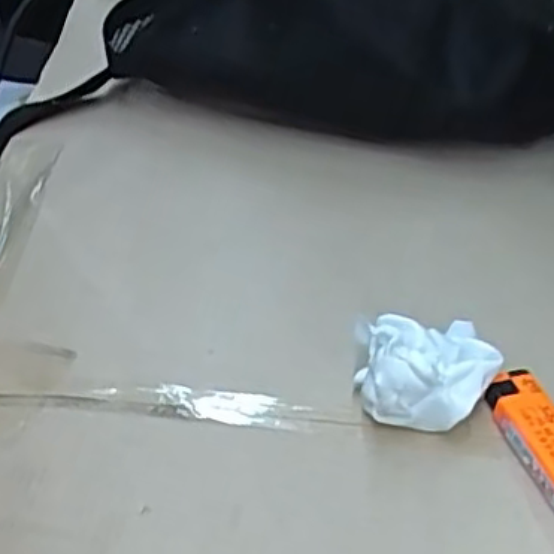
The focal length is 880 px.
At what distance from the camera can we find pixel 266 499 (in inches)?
12.81

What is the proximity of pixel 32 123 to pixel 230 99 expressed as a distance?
11.6cm

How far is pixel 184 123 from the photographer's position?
1.676 feet

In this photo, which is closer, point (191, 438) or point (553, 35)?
point (191, 438)

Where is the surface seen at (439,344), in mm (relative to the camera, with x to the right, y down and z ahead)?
(67, 28, 363)

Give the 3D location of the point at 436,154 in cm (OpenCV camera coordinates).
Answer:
(9.1, -7.0, 51.2)

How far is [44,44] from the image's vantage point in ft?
2.742

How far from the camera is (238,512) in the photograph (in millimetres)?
323

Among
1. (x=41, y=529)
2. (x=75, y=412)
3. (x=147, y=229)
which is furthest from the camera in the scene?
(x=147, y=229)

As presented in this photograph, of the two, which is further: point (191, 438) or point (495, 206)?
point (495, 206)

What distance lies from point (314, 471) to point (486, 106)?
0.249m

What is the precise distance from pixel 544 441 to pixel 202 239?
18.8 cm

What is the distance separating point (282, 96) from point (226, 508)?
0.256 m

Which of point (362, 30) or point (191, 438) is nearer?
point (191, 438)

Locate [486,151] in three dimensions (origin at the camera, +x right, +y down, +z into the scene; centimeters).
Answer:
(12.0, -7.2, 51.4)

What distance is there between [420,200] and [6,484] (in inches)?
10.82

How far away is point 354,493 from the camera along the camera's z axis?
1.080 ft

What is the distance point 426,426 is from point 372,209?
0.538 feet

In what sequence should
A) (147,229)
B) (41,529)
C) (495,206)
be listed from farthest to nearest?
(495,206), (147,229), (41,529)

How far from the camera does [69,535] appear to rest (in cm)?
31.6

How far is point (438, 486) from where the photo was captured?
334mm

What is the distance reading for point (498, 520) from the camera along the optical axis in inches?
12.68

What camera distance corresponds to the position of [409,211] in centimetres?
48.6
